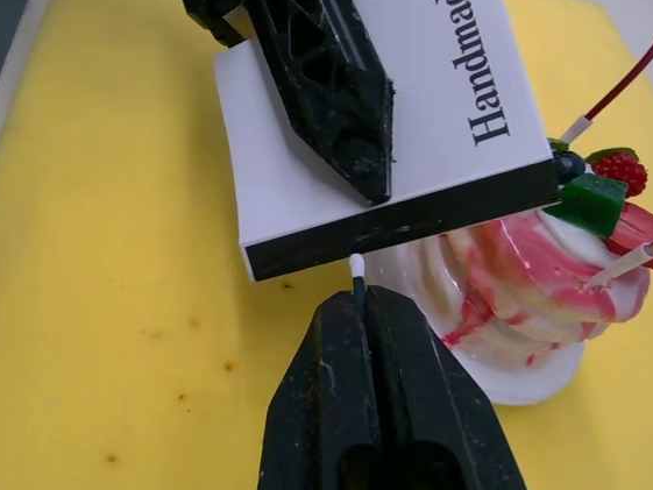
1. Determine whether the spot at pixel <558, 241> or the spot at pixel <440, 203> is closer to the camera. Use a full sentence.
For the spot at pixel <558, 241> versus the spot at pixel <440, 203>, closer to the camera is the spot at pixel <440, 203>.
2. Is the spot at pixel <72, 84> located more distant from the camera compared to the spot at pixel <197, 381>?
yes
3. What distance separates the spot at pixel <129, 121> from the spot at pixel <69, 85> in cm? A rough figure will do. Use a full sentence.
The spot at pixel <129, 121> and the spot at pixel <69, 85> are 3 centimetres apart.
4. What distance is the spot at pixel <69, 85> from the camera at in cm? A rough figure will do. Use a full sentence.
In this image, the depth of the spot at pixel <69, 85> is roughly 21 centimetres.
